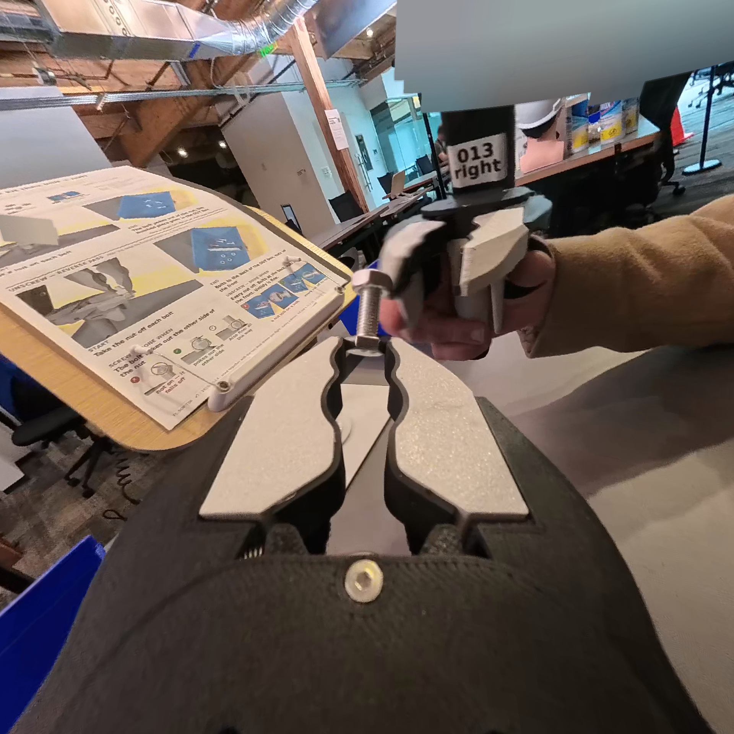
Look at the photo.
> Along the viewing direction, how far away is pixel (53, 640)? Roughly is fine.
About 27 cm
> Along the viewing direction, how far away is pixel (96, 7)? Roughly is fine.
About 230 cm
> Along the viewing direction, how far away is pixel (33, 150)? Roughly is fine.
About 319 cm
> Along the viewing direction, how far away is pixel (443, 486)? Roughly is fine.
About 7 cm
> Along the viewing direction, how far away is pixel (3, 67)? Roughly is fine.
About 250 cm
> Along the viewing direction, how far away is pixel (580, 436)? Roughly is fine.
About 30 cm
